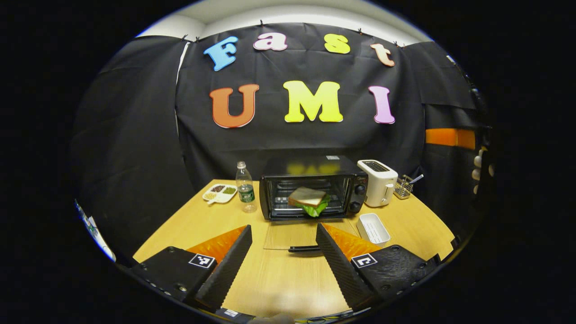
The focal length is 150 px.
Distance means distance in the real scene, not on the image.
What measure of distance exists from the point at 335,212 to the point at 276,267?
27.5 cm

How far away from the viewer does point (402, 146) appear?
0.69 m

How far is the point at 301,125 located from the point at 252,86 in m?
0.38

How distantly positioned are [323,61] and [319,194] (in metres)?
0.84

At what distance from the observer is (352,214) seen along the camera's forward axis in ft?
1.40

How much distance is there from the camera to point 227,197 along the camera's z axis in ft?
1.87

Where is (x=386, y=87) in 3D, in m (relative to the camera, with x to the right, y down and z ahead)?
(0.651, -0.574, 0.622)

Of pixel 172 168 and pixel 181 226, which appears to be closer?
pixel 181 226

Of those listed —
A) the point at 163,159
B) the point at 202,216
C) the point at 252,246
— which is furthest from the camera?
the point at 163,159

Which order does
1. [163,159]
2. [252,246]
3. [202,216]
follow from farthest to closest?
[163,159] → [202,216] → [252,246]

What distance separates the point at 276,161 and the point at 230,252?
45.1cm

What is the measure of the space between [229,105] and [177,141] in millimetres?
427

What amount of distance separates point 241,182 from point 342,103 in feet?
2.34

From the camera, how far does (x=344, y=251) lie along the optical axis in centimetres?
8.4

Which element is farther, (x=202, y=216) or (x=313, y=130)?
(x=313, y=130)

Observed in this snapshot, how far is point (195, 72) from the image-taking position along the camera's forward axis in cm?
59.7

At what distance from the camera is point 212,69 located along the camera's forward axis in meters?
0.62

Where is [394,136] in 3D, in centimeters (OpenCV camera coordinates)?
(68.2, -21.1, 70.0)

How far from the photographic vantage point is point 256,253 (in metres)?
0.32

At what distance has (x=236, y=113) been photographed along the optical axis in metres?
0.72

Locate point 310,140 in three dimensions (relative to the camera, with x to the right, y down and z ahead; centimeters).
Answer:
(13.1, -16.0, 76.2)

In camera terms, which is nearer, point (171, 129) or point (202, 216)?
point (202, 216)

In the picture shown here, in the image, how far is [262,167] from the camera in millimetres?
803
